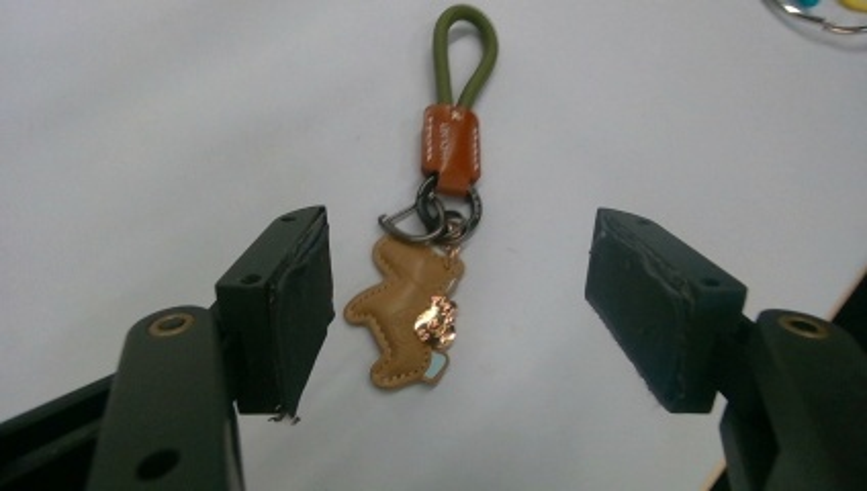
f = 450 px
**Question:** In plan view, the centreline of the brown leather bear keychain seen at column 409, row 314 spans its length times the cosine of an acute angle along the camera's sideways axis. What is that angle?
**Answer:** Roughly 77°

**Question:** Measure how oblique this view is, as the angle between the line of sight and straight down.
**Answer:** Roughly 24°

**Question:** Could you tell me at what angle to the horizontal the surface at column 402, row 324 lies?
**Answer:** Roughly 2°

